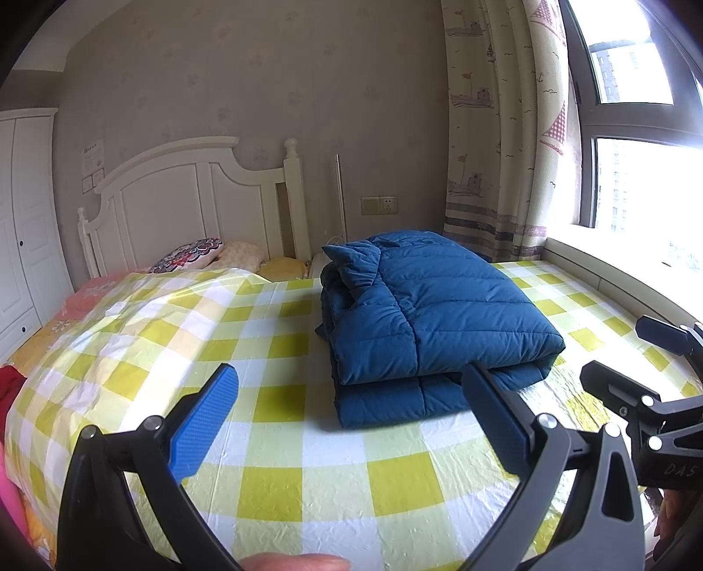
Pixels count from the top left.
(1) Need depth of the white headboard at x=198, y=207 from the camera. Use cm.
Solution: 111.1
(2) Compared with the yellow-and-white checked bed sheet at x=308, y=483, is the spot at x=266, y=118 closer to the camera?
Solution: no
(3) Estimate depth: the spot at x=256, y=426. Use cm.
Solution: 24.5
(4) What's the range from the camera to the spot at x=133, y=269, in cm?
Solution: 118.0
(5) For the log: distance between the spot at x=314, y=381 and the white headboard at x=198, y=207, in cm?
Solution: 116.2
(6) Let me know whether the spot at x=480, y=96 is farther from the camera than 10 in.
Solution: yes
